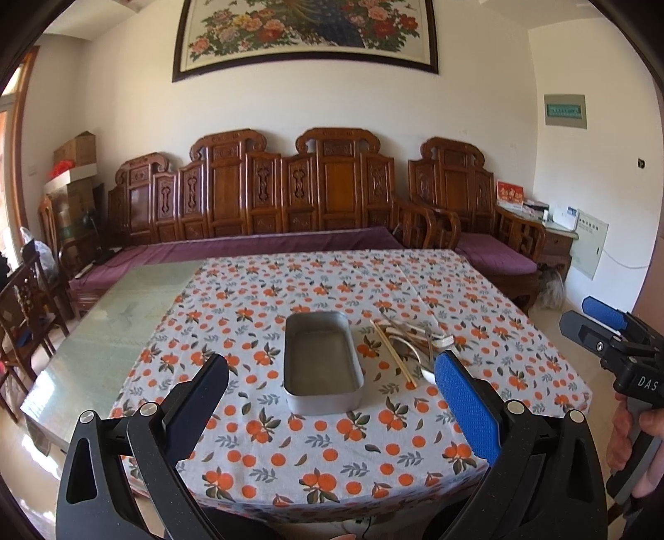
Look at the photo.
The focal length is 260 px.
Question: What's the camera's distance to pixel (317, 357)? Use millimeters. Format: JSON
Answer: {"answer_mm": 480}

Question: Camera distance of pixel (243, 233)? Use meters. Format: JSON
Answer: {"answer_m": 1.511}

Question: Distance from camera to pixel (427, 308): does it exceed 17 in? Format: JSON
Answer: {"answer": true}

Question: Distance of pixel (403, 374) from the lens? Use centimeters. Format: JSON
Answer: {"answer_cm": 43.9}

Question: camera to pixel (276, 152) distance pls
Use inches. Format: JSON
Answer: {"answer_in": 56.4}

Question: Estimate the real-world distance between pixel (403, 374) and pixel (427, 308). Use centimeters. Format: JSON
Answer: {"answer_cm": 24.3}

